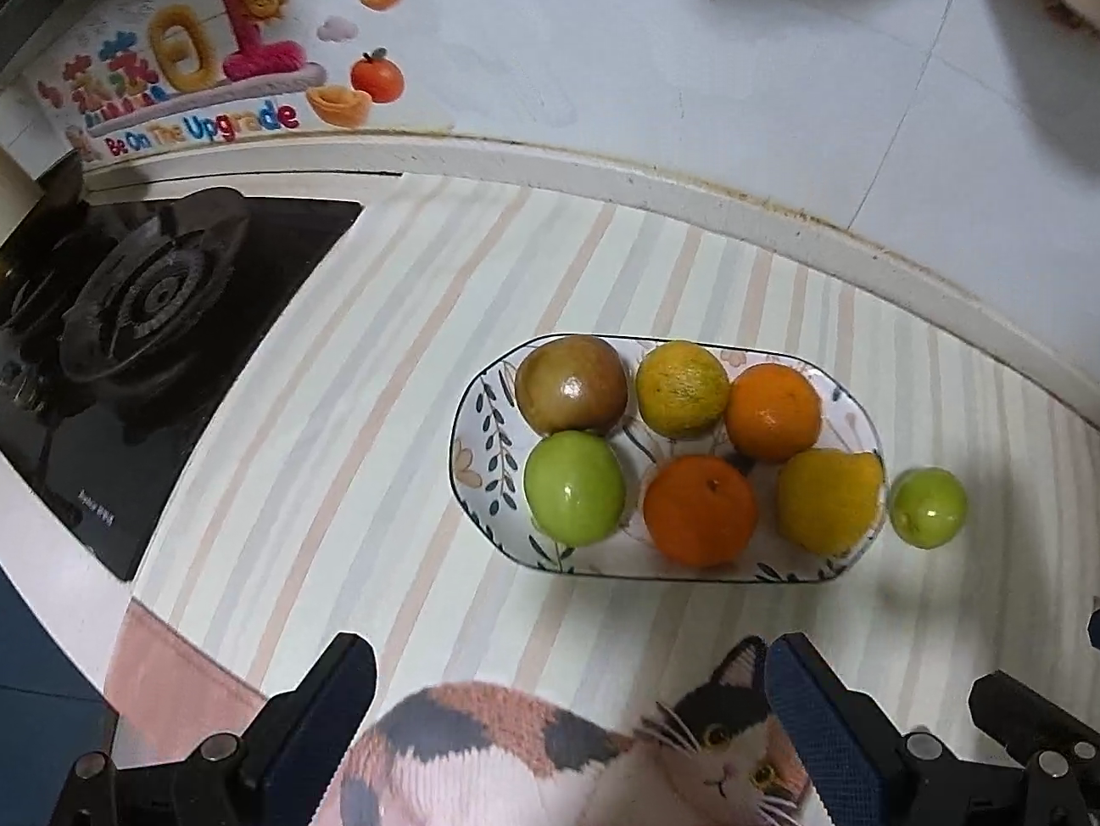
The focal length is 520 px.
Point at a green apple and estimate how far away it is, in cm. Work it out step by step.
Position in the image: (575, 482)
Edge pixels: (554, 434), (595, 541)
Span in pixels = √((595 - 554)² + (541 - 434)²) = 115 px
True span ≈ 6.0 cm
Depth = focal length × true span / span in pixels = 520 × 6.0 / 115 = 27.1 cm
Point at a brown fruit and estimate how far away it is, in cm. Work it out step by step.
Position in the image: (571, 382)
Edge pixels: (515, 386), (627, 383)
Span in pixels = √((627 - 515)² + (386 - 383)²) = 112 px
True span ≈ 6.3 cm
Depth = focal length × true span / span in pixels = 520 × 6.3 / 112 = 29.2 cm
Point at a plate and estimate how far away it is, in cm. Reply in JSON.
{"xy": [490, 436], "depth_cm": 32.0}
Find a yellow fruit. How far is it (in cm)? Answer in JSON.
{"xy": [825, 490], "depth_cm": 25.4}
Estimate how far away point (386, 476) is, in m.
0.327
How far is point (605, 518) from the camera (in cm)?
26.7
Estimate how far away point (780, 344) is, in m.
0.367
